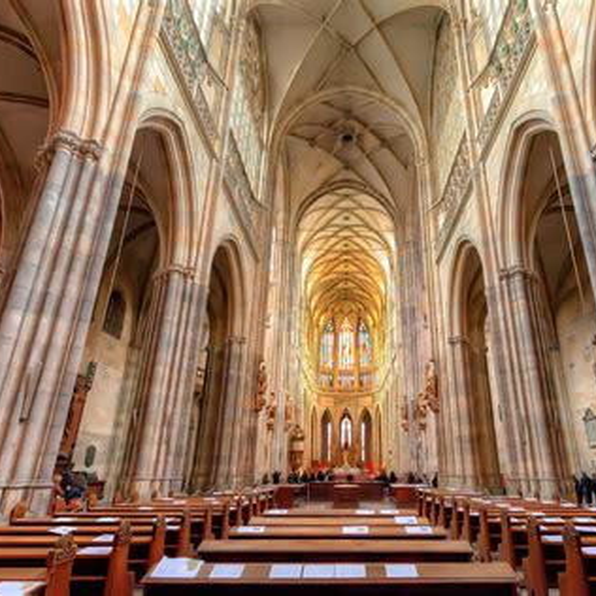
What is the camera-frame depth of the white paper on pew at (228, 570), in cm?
198.7
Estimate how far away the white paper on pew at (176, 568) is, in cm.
202.7
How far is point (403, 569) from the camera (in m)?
2.06
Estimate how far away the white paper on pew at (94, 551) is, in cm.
267.4
